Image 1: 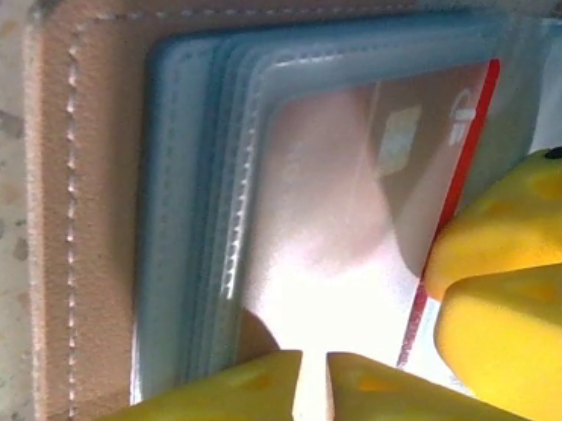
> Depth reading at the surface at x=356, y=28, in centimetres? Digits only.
7.5
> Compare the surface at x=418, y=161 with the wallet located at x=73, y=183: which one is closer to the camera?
wallet located at x=73, y=183
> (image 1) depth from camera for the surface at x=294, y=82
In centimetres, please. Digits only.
6.7
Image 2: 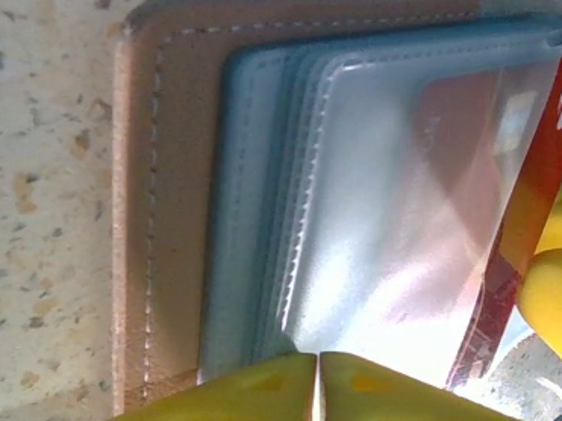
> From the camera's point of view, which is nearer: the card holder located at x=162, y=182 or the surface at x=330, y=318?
card holder located at x=162, y=182
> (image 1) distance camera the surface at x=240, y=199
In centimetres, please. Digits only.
7.1
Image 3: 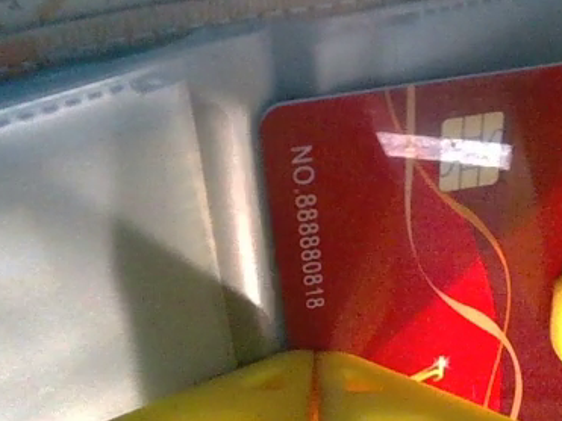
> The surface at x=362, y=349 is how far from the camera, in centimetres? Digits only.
8.9
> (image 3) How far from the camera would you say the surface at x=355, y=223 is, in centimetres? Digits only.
7.7
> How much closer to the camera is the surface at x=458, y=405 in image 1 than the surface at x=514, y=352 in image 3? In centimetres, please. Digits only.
2.2
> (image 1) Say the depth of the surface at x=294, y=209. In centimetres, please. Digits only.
7.8
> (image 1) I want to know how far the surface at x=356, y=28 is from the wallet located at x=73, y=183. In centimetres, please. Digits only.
4.0
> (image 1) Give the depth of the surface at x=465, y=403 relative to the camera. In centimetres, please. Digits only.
7.3
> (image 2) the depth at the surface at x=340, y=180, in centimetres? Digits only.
7.6
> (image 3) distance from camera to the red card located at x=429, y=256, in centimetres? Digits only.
8.2
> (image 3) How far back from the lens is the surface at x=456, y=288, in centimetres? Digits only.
8.6
